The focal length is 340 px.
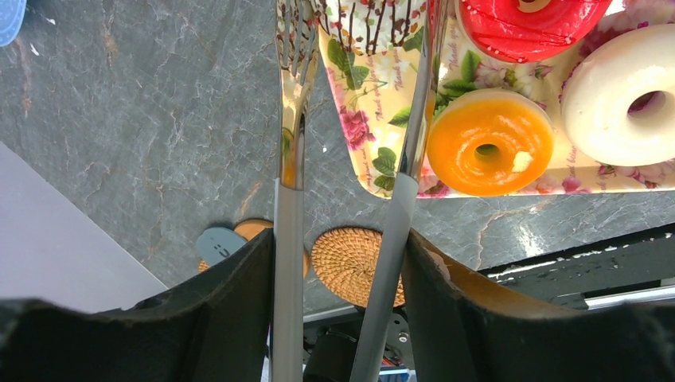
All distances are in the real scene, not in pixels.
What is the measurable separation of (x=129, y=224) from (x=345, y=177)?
31.6cm

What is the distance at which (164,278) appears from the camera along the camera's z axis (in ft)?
1.596

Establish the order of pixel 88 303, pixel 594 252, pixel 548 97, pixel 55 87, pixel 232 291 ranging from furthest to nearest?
pixel 88 303, pixel 55 87, pixel 594 252, pixel 548 97, pixel 232 291

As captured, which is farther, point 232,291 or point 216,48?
point 216,48

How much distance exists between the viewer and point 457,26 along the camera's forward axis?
193 millimetres

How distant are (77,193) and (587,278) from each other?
556mm

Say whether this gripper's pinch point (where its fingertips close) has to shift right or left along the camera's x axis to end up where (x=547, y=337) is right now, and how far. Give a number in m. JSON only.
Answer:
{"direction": "right", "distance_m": 0.030}

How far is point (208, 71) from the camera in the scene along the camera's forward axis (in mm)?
267

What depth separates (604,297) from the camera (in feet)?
0.883

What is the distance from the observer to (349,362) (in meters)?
0.371

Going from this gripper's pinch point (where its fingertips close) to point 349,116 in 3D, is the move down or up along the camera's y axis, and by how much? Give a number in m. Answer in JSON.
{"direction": "up", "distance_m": 0.071}

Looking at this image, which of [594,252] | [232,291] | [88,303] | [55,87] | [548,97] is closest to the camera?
[232,291]

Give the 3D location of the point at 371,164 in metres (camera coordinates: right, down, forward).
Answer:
(0.022, -0.021, 0.264)

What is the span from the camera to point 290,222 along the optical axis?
4.94 inches

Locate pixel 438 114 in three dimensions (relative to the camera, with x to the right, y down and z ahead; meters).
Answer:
(0.056, -0.045, 0.202)

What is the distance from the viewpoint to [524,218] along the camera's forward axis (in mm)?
253

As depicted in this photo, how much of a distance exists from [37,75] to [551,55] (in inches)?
17.09

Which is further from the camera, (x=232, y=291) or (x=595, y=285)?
(x=595, y=285)

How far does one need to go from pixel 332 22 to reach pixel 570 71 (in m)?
0.133

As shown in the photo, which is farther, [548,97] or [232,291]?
[548,97]

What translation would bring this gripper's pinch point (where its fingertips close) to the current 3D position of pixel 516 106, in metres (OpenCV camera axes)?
(0.092, -0.063, 0.029)

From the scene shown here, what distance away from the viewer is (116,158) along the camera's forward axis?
36.6cm

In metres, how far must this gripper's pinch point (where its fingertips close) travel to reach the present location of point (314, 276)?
0.237

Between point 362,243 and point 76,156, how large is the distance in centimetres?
33.9

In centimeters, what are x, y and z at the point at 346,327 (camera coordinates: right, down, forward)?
(0.4, 15.3, 38.9)

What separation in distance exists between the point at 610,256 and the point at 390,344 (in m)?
0.231

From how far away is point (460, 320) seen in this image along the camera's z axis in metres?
0.073
